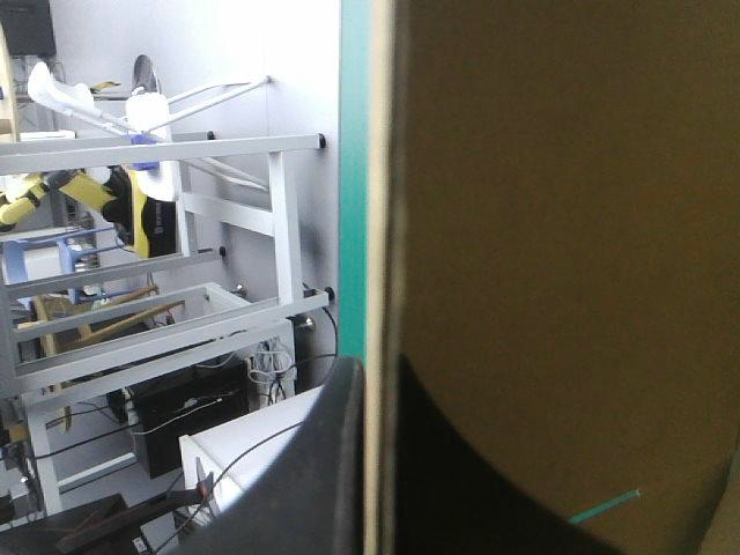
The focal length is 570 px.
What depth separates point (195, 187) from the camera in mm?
2917

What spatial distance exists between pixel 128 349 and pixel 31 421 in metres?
0.319

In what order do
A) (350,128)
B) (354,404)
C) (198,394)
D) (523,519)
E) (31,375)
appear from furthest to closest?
(198,394), (31,375), (350,128), (354,404), (523,519)

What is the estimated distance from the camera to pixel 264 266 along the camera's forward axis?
97.42 inches

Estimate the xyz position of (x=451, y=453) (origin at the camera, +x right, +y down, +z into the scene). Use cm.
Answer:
(1.2, 2.8, 8.0)

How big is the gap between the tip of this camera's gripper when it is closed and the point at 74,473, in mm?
2864

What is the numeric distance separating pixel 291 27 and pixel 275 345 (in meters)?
1.176

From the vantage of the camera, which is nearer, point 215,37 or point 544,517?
point 544,517

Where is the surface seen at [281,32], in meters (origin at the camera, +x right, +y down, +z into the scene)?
(-0.295, -0.761, 2.020)

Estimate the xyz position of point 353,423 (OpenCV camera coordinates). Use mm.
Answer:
(-2, 27, 90)

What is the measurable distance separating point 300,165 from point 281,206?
0.596ft

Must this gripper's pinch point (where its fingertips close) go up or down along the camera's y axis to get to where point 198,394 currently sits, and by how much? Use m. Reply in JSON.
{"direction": "down", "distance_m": 0.559}

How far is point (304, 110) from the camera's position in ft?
6.531

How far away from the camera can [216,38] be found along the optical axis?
7.919 ft

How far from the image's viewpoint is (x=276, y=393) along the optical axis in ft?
7.552

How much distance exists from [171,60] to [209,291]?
3.778ft

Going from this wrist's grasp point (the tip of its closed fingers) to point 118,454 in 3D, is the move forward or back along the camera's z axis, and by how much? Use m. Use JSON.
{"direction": "forward", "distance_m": 2.441}

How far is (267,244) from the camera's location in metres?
2.415

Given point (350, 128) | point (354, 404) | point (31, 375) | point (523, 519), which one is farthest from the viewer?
point (31, 375)

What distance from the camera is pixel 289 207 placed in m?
2.066

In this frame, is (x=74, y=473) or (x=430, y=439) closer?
(x=430, y=439)

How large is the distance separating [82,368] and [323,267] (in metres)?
0.860

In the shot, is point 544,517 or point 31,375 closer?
point 544,517

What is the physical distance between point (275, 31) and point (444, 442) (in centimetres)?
214.8

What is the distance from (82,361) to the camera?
1.620 m

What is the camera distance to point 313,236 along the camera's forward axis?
2145 mm

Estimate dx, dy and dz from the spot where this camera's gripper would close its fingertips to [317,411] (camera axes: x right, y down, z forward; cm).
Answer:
(-0.9, -0.5, -2.6)
